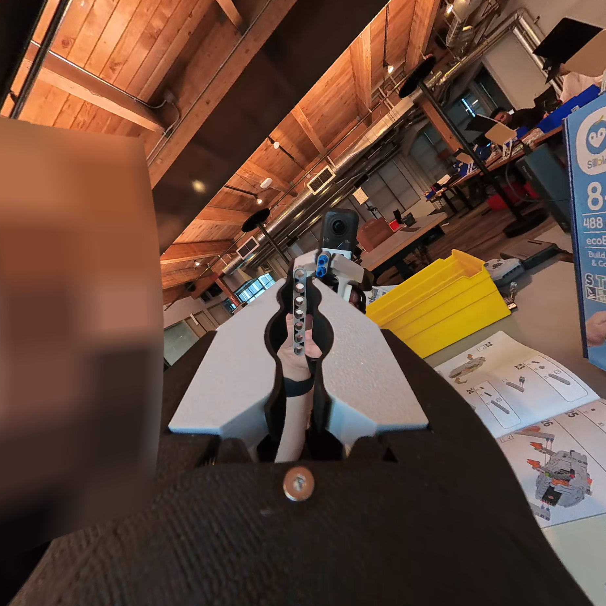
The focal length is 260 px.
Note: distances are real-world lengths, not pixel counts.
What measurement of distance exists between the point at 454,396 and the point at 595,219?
25.6 centimetres

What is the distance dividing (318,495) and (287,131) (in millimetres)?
5912

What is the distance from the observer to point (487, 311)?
0.442 meters

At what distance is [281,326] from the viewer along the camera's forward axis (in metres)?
0.107

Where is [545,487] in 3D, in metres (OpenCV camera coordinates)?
(0.190, 0.145, 0.208)

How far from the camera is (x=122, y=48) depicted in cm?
222.0

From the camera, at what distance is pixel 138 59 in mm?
2374

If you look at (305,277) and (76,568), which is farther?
(305,277)

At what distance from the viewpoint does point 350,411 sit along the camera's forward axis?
67 millimetres

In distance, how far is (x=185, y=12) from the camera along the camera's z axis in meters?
2.304

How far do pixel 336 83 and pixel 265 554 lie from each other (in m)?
6.156

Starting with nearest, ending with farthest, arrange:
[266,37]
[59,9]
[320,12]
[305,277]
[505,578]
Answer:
[505,578] → [305,277] → [59,9] → [320,12] → [266,37]

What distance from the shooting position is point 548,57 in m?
1.744

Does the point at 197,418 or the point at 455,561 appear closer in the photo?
the point at 455,561

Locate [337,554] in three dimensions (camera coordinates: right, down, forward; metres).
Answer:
(0.005, 0.040, 0.042)

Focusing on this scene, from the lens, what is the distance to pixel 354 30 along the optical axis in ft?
7.559

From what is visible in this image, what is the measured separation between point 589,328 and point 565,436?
0.328 ft

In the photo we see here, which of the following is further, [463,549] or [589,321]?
[589,321]

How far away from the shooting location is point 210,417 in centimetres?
6.6

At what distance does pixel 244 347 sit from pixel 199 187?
352.3 cm

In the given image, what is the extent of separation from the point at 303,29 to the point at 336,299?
337.8 cm

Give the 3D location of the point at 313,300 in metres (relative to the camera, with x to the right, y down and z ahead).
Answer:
(0.005, -0.001, 0.119)

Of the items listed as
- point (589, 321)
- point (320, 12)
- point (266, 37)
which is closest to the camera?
point (589, 321)
